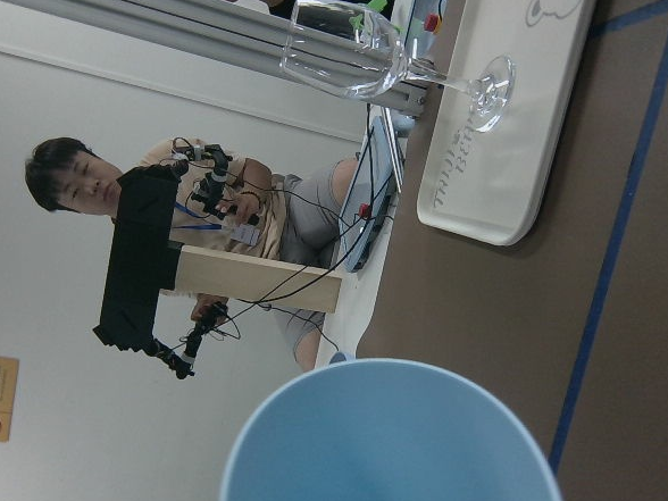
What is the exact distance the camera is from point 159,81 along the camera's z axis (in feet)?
7.843

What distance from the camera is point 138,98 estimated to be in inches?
93.89

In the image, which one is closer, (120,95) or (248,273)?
(248,273)

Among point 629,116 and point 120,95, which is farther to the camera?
point 120,95

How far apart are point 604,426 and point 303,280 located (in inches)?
40.63

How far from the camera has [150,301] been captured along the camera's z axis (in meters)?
1.234

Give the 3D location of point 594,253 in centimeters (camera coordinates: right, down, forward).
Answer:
(16.1, 0.2, 32.4)

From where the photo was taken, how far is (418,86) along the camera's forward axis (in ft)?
2.128

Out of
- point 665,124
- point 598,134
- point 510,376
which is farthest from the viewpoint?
point 510,376

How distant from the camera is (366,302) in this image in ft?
3.584

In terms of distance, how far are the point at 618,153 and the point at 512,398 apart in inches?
7.13

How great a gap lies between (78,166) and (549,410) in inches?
57.23

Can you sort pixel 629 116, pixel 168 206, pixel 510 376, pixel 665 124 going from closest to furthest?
pixel 665 124, pixel 629 116, pixel 510 376, pixel 168 206

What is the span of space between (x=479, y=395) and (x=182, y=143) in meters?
1.363

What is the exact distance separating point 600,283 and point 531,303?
6.7cm

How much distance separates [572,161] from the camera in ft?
1.187

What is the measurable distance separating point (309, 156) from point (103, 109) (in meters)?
0.944

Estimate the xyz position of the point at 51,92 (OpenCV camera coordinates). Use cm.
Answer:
(-122.4, -68.5, 230.7)

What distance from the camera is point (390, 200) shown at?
1052 mm

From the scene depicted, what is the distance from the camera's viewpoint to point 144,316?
123.8 centimetres

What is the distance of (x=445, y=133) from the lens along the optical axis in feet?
1.876

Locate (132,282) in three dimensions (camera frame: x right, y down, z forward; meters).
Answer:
(-0.461, 0.073, 1.214)

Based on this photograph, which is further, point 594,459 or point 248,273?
point 248,273
